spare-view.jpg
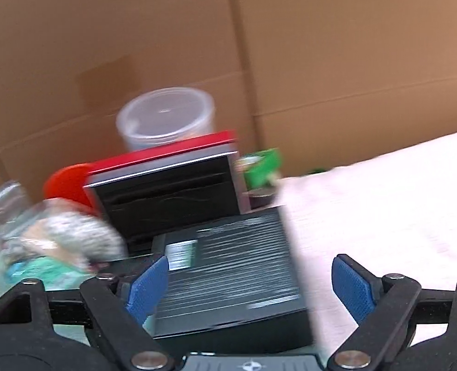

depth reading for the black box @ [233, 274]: 22 centimeters
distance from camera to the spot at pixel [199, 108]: 33 centimeters
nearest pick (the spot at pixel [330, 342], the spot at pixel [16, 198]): the spot at pixel [330, 342]
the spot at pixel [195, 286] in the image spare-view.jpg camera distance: 21 centimeters
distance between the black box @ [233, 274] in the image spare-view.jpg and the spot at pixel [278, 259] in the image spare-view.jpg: 3 centimeters
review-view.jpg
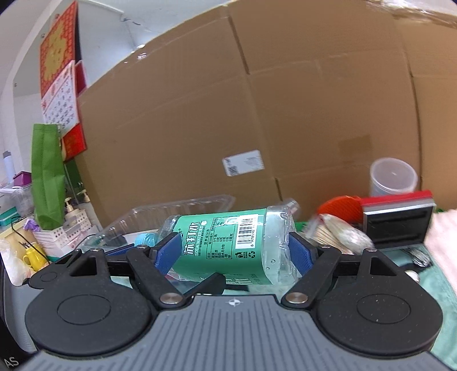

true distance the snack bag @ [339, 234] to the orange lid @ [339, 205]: 7 centimeters
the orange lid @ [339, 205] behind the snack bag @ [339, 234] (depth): 5 centimeters
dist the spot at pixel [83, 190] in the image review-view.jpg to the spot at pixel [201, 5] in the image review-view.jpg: 153 centimeters
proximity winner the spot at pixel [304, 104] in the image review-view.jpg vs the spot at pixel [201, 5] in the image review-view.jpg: the spot at pixel [304, 104] in the image review-view.jpg
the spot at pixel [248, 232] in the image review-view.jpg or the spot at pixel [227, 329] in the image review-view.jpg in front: the spot at pixel [227, 329] in the image review-view.jpg
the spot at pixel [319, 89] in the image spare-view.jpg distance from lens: 42 centimeters
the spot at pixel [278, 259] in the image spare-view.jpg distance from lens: 22 centimeters
